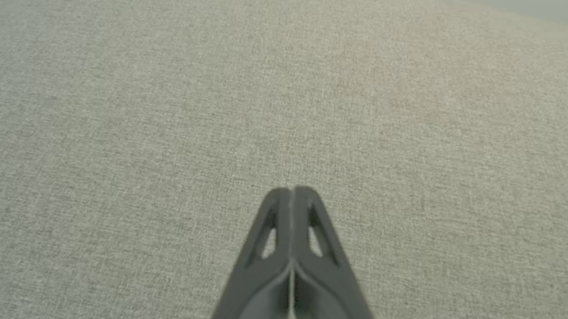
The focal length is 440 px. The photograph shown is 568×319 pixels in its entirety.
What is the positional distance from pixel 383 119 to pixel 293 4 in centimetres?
15.4

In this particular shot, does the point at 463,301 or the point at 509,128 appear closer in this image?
the point at 463,301

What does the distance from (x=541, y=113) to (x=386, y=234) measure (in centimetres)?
15.5

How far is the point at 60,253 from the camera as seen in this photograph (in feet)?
0.602

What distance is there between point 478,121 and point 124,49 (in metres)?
0.227

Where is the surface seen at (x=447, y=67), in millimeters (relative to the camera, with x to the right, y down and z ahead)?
(114, -64, 309)

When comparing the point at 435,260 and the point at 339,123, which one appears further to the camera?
the point at 339,123

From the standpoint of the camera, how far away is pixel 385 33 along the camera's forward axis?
0.339 meters

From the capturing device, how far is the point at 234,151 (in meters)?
0.229

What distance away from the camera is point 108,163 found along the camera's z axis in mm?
216

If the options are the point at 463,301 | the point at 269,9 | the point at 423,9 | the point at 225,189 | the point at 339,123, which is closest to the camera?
the point at 463,301

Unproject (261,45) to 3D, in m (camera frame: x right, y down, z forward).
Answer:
(-0.016, -0.079, 0.303)

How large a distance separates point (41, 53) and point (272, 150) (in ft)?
0.543

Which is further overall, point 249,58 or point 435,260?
point 249,58

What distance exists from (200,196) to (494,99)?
0.201 metres

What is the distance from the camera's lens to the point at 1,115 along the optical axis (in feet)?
0.760

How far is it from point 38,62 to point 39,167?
9.1 centimetres

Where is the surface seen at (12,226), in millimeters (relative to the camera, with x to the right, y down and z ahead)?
(-121, 30, 189)

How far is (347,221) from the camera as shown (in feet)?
0.681

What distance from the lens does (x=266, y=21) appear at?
33.1cm

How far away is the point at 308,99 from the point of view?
263mm

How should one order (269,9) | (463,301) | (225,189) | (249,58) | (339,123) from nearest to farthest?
(463,301) → (225,189) → (339,123) → (249,58) → (269,9)

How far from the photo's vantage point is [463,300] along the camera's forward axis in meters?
0.190
